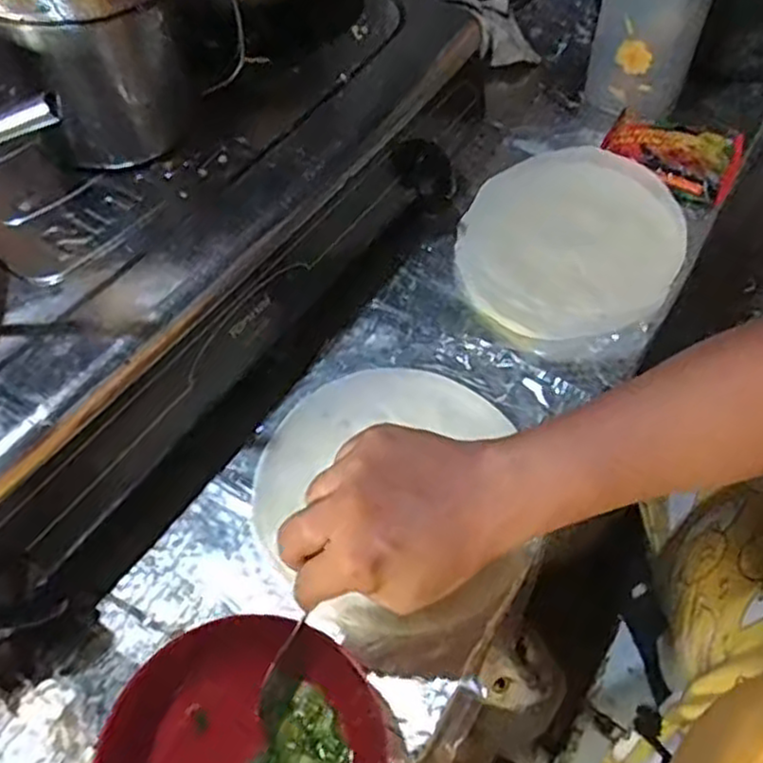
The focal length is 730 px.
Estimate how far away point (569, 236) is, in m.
0.703
